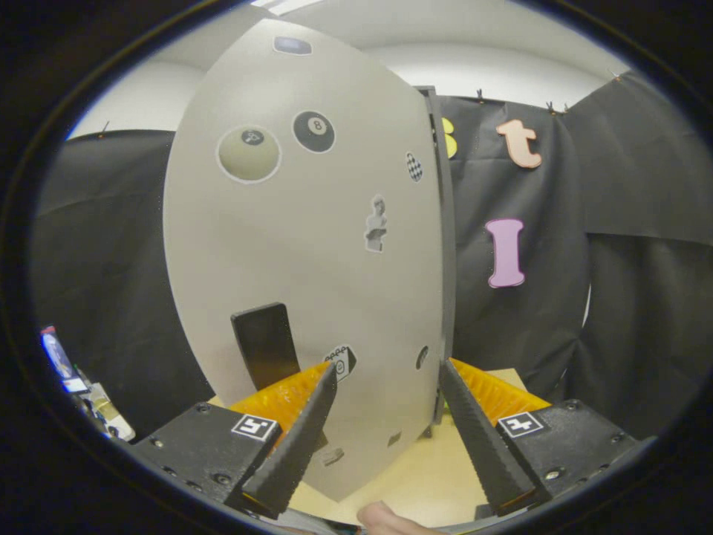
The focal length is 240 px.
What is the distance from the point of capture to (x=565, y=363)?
0.76 m

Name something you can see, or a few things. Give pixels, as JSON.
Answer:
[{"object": "stickered cabinet door", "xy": [299, 245]}, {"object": "pale tabletop", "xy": [411, 475]}]

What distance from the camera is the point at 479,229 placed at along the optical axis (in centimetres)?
85.7

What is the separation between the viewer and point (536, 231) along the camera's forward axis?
759 millimetres

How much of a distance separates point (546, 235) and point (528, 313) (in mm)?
400

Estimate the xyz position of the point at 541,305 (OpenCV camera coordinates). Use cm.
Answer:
(80.2, 19.1, 79.9)

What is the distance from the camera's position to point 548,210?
2.352ft

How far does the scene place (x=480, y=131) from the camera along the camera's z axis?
750mm

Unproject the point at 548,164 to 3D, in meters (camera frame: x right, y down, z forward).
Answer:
(0.790, -0.513, 0.663)

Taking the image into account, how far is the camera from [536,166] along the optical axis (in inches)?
27.20

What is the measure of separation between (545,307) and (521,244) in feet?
1.15

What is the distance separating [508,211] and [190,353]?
1598mm

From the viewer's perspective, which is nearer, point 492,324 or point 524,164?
point 524,164

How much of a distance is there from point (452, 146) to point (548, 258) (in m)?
0.68

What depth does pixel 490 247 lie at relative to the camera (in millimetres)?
853

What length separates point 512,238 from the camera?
31.75 inches
